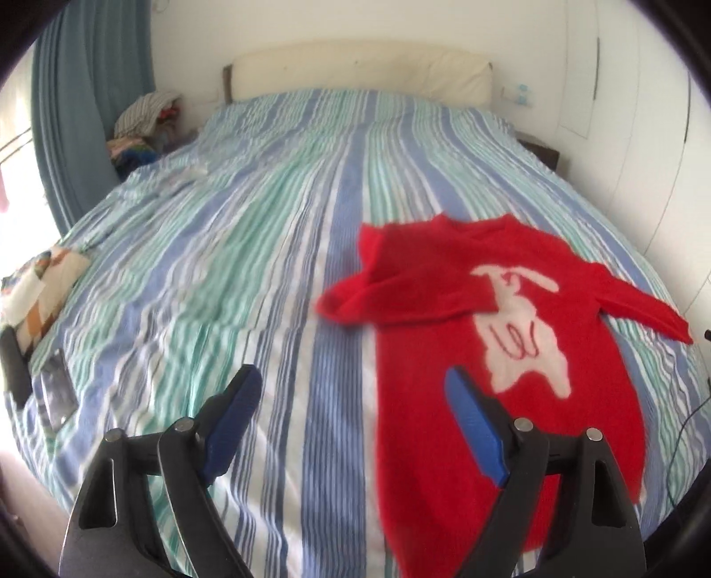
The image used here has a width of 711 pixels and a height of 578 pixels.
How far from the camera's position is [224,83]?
4.340ft

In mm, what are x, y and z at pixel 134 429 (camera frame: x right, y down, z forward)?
(-234, 144, 197)

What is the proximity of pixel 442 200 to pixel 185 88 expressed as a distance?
7.344 feet

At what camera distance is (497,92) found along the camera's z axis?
1278mm

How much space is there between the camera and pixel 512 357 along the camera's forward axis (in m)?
0.262

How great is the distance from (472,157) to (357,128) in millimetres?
545

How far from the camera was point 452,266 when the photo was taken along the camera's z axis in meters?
0.367

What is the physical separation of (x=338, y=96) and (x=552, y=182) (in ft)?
3.808

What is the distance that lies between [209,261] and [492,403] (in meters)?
0.426

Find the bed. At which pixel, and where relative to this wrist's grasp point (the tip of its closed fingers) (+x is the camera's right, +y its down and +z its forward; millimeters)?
(222, 249), offset (-215, -109, 285)

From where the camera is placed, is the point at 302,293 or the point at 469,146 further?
the point at 469,146

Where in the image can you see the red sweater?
(441, 402)

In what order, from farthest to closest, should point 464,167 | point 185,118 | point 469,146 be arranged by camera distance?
1. point 185,118
2. point 469,146
3. point 464,167

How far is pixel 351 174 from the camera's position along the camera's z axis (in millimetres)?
630

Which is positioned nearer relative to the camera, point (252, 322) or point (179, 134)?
point (252, 322)

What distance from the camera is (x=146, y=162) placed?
137.8 centimetres

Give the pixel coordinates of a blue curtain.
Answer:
(89, 89)

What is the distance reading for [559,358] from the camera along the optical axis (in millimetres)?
252

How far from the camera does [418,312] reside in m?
0.312

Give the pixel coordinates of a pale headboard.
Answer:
(356,67)

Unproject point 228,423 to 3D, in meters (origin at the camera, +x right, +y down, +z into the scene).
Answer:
(-0.040, 0.041, 0.074)
